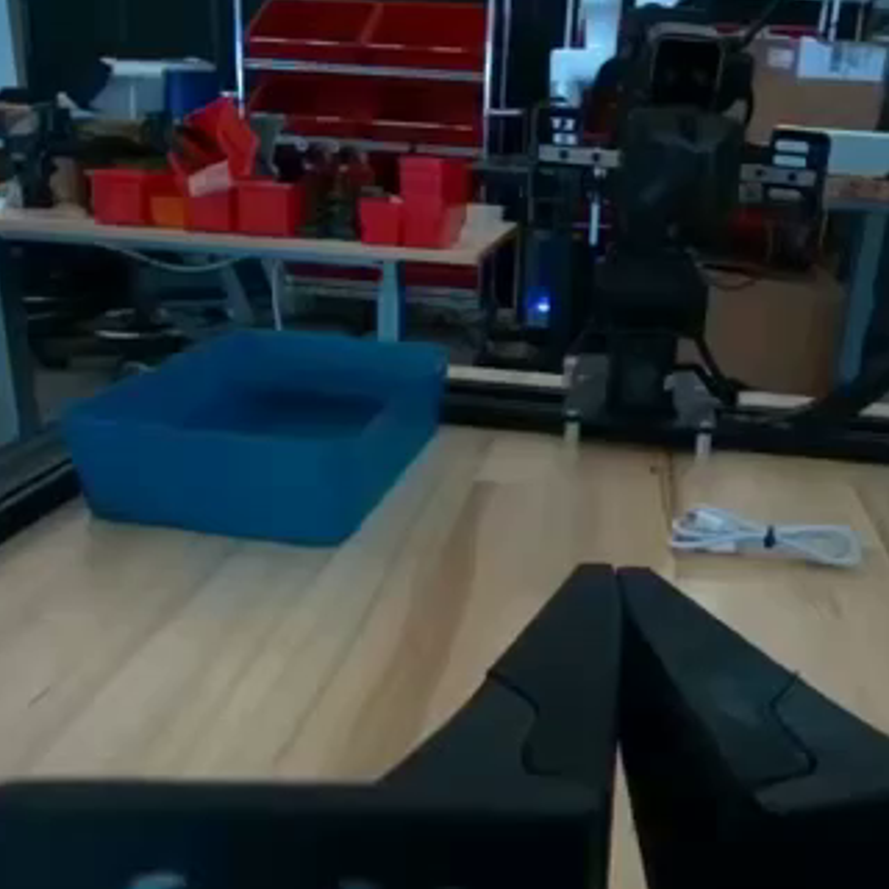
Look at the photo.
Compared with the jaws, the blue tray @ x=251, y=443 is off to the left.
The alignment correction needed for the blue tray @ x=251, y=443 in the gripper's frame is 178 millimetres left and 108 millimetres down.
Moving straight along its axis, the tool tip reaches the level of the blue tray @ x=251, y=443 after 386 millimetres.
